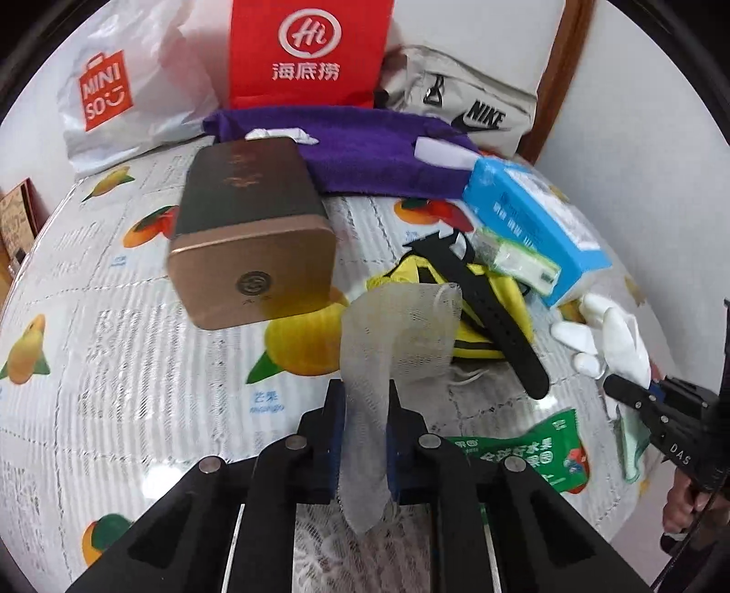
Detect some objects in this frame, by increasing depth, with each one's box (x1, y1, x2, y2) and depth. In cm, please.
1. brown metal tin box: [167, 138, 336, 330]; 10.9 cm
2. green snack packet: [448, 409, 589, 494]; 13.2 cm
3. green snack packet: [471, 227, 561, 296]; 15.9 cm
4. blue cardboard box: [464, 157, 611, 307]; 20.8 cm
5. purple fabric tray: [203, 106, 478, 199]; 29.8 cm
6. beige nike bag: [381, 46, 537, 156]; 37.3 cm

